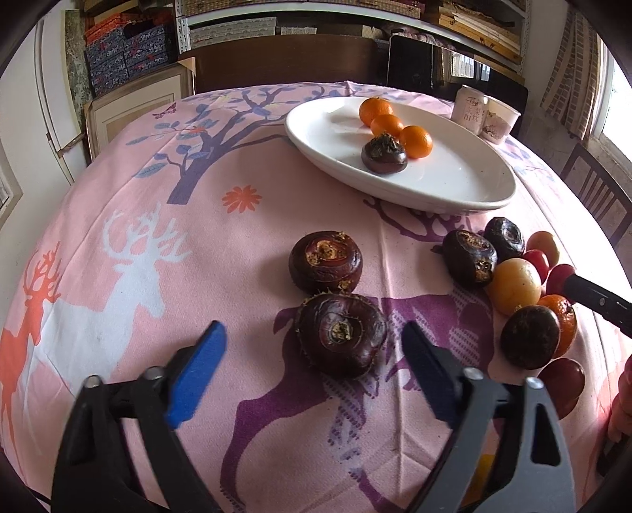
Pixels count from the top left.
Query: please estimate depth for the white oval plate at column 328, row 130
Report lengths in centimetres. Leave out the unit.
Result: 25.5
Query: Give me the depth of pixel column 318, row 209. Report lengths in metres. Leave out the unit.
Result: 0.180
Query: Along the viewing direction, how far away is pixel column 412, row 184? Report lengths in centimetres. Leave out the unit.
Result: 19.9
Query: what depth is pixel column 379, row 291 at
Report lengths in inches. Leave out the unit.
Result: 5.5
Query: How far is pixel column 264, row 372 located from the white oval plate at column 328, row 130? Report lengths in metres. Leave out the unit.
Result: 0.256
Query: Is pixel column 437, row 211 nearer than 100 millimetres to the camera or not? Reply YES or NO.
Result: NO
